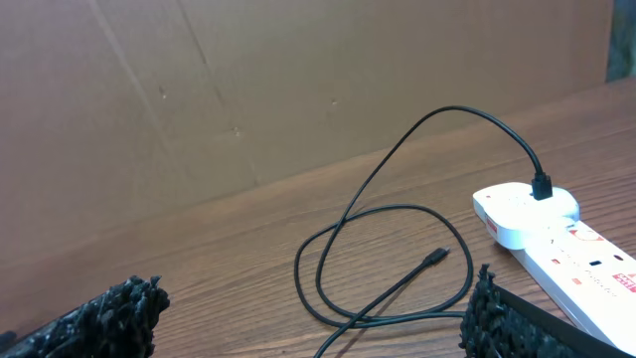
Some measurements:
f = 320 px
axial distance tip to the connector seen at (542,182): 179 mm
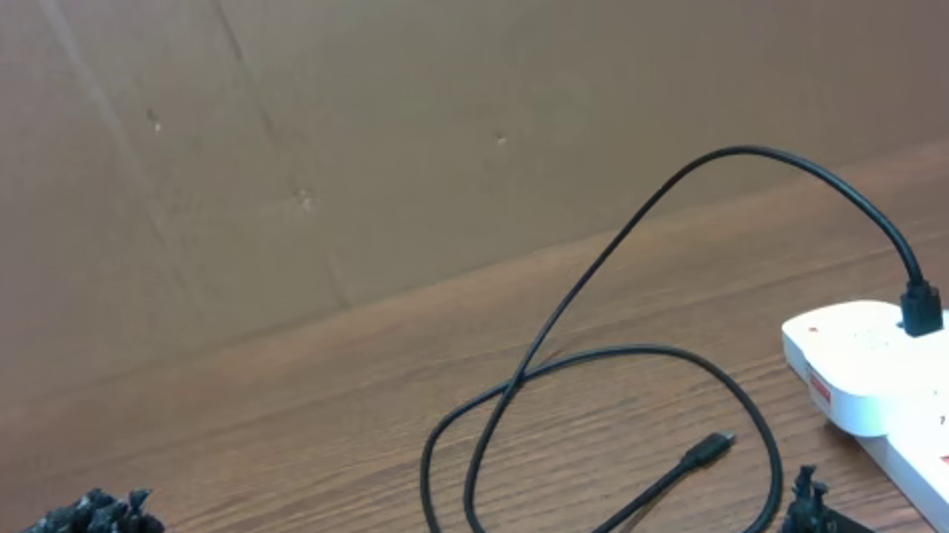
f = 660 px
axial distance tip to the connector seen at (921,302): 179 mm
